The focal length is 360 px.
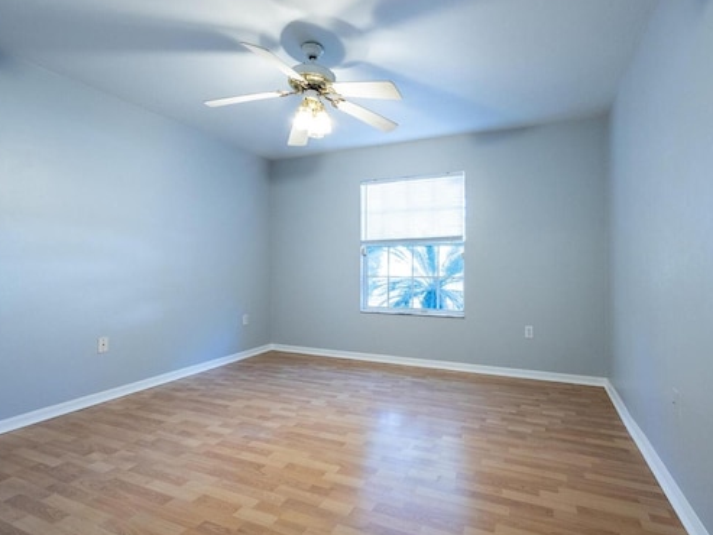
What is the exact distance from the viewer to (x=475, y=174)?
3.57 m

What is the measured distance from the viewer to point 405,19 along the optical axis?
6.30ft

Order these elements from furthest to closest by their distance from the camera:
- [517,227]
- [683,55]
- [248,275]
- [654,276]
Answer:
[248,275] > [517,227] > [654,276] > [683,55]

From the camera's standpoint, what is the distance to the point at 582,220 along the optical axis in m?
3.17

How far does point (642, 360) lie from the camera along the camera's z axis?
1.96 meters

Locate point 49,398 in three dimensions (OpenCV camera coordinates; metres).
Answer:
(-2.11, 0.91, 2.57)

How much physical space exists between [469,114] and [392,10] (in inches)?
59.1

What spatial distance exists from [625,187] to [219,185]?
366 cm

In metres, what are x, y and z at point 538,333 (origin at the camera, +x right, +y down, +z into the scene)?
(1.73, 0.62, 3.30)

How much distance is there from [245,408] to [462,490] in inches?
66.2

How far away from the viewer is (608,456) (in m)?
1.86

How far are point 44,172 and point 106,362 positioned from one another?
1444 mm

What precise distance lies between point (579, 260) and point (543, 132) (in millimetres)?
1249

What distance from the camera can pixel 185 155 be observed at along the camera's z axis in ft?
11.7

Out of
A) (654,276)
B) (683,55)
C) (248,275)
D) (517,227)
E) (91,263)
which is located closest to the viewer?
(683,55)

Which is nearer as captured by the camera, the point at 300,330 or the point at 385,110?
the point at 385,110

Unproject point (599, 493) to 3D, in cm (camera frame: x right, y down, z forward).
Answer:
(109, 101, 154)

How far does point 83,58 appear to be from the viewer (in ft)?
8.01

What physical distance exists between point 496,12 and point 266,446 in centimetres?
268

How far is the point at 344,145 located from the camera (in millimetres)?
4018

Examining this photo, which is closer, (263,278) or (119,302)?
(119,302)

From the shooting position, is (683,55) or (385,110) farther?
(385,110)

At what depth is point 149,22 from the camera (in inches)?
80.0
